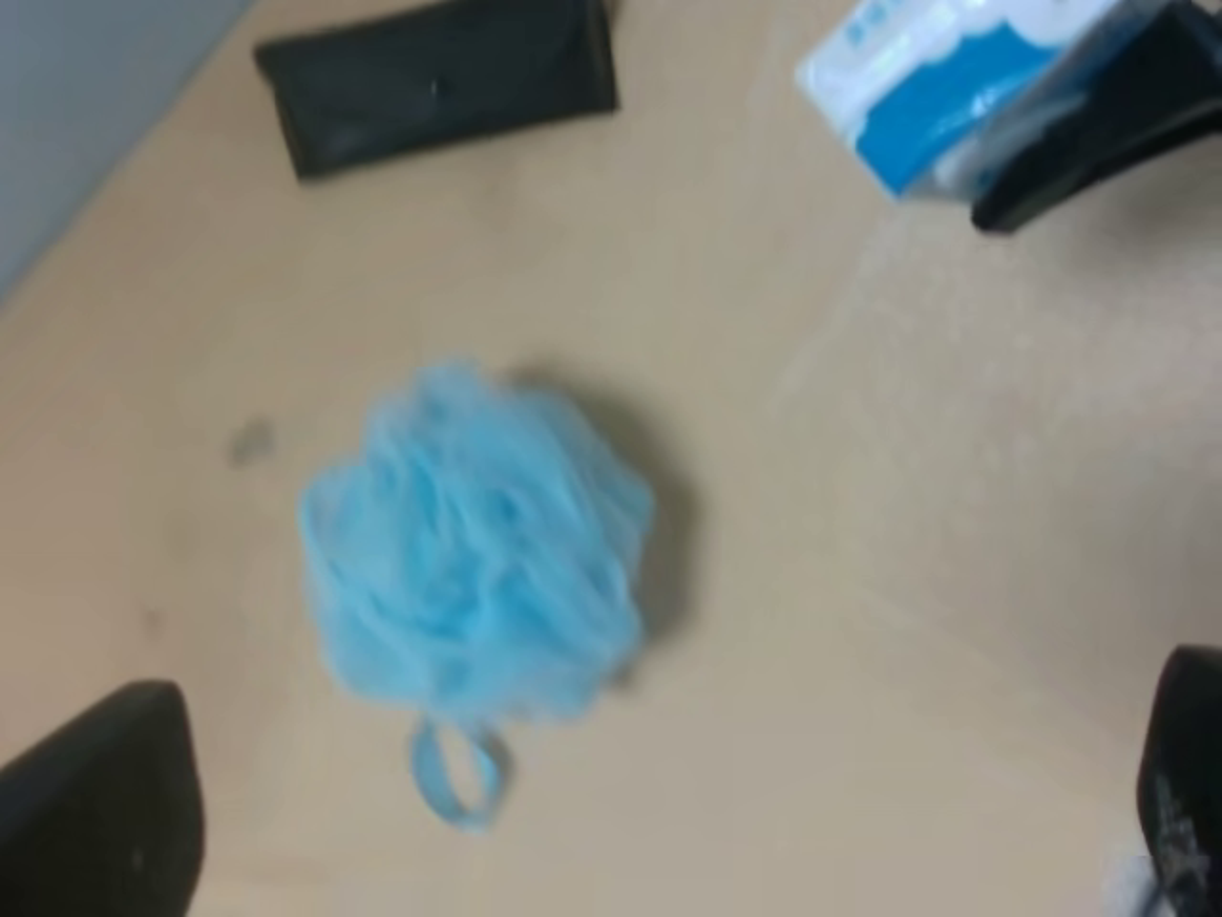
the puff at (480, 545)_width:
132 millimetres
